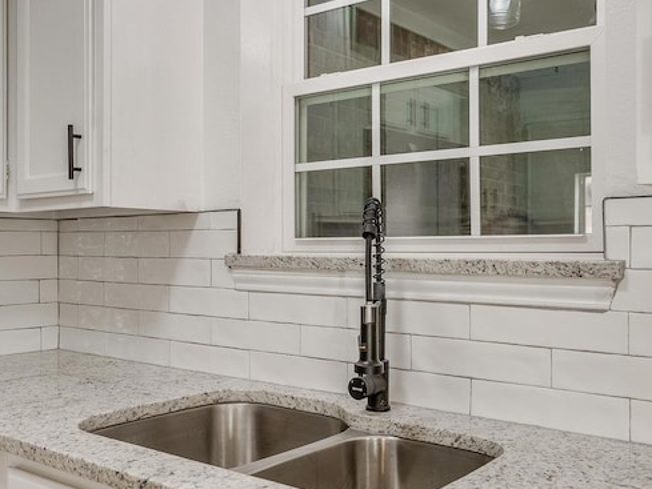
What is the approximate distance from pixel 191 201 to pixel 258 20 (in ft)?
1.80

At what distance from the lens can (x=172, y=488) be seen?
104 centimetres

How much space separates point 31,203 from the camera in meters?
2.03

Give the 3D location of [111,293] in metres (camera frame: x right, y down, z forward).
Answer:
(-0.71, 0.16, 2.28)

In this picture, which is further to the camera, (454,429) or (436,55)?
(436,55)

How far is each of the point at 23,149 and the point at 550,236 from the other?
4.87ft

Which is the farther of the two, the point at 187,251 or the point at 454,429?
the point at 187,251

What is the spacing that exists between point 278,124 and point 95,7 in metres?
0.56

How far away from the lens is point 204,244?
2.01 m

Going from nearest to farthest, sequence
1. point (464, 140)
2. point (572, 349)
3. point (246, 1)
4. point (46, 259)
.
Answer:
point (572, 349) < point (464, 140) < point (246, 1) < point (46, 259)

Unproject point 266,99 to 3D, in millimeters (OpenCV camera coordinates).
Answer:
(-168, -408, 1933)

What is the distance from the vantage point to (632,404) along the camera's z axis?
4.13ft

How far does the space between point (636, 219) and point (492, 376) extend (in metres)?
0.43

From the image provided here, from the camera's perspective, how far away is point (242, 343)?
1.90 metres

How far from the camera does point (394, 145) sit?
5.77 ft

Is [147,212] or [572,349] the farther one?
[147,212]

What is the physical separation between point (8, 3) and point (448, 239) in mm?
1494

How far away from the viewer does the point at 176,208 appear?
1.98 meters

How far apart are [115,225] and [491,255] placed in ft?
4.25

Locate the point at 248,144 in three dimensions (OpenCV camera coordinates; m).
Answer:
(-0.22, -0.28, 1.93)

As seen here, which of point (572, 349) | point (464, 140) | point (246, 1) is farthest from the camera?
point (246, 1)

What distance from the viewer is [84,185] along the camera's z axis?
181 centimetres

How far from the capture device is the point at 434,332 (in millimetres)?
1524
